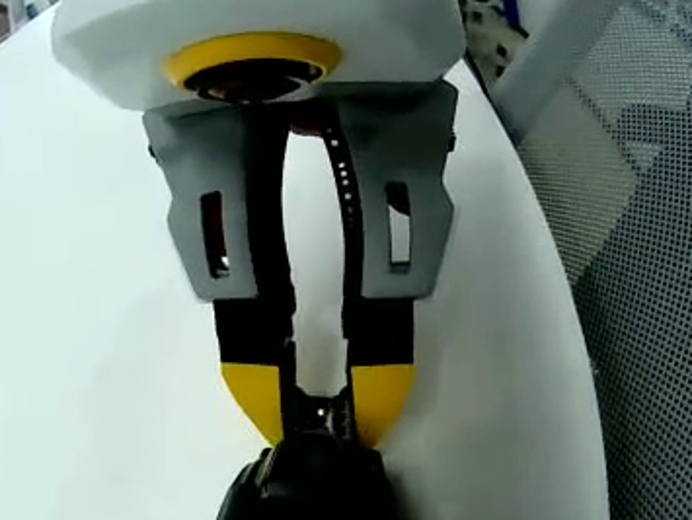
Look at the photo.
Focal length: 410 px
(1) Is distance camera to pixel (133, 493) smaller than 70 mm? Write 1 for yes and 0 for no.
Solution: 0
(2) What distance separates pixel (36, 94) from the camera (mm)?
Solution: 435 mm
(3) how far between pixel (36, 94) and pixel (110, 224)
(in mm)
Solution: 406 mm
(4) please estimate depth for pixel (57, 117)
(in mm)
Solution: 365 mm
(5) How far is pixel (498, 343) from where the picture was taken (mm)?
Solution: 185 mm
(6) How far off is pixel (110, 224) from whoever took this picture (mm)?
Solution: 243 mm
